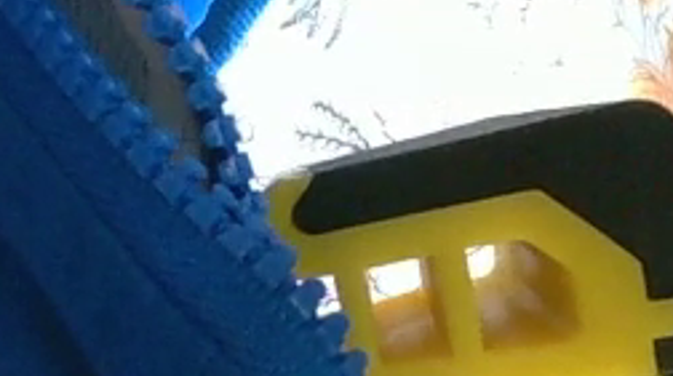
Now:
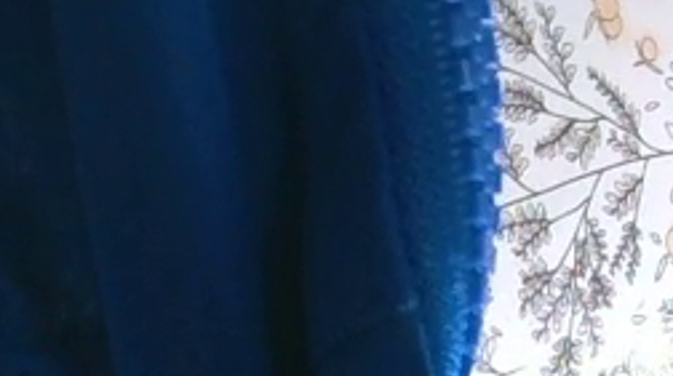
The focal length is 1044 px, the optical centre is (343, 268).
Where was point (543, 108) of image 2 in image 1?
hidden
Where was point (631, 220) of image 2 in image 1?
hidden
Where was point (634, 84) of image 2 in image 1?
hidden
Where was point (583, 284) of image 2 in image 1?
out of view
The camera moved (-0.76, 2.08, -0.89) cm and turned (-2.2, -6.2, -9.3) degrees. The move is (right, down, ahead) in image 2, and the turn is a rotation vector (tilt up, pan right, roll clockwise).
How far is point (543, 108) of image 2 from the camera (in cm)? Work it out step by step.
In image 1: hidden, so can't triangulate
Estimated depth ≈ 26.4 cm
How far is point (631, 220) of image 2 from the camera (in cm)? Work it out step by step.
In image 1: hidden, so can't triangulate
Estimated depth ≈ 28.3 cm
